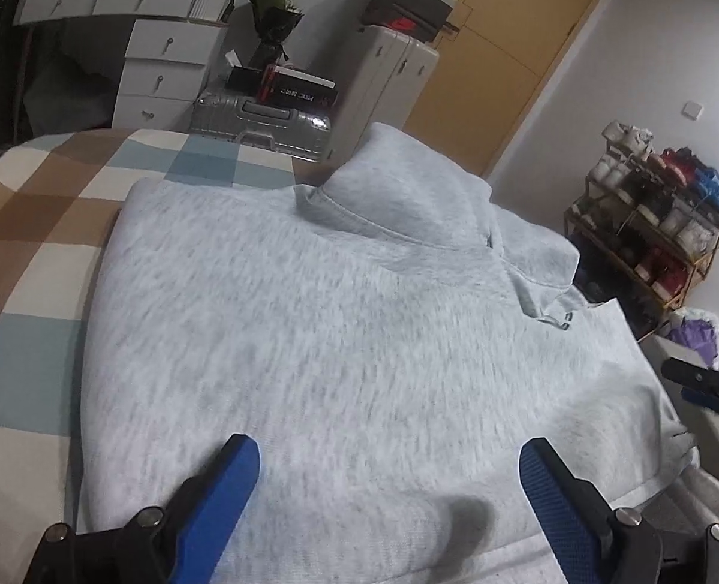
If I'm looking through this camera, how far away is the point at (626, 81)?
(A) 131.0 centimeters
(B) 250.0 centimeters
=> (A) 131.0 centimeters
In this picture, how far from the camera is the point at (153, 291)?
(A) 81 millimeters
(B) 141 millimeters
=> (B) 141 millimeters
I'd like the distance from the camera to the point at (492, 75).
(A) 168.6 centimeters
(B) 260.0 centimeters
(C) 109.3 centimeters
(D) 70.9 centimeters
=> (A) 168.6 centimeters
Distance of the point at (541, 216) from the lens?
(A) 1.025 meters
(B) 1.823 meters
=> (B) 1.823 meters
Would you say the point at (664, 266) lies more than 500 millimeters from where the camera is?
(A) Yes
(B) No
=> (A) Yes
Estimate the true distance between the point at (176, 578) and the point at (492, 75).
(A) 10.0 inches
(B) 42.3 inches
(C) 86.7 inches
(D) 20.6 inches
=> (C) 86.7 inches
